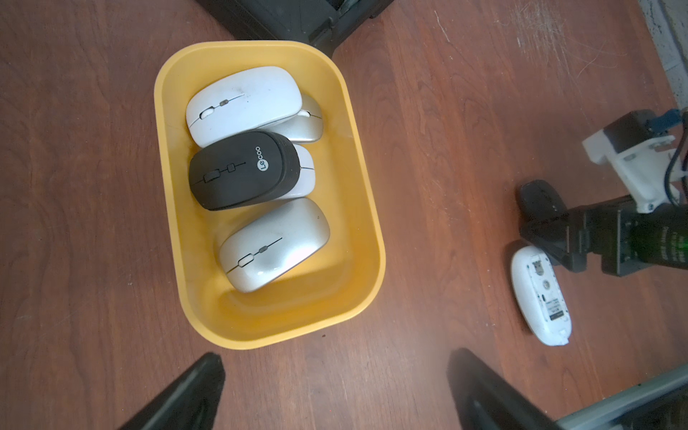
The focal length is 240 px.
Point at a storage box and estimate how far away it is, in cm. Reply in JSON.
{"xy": [364, 186], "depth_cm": 22.3}
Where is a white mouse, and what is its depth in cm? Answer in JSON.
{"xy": [541, 297], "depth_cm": 29.0}
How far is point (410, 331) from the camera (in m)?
0.277
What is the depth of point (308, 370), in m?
0.248
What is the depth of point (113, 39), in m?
0.262
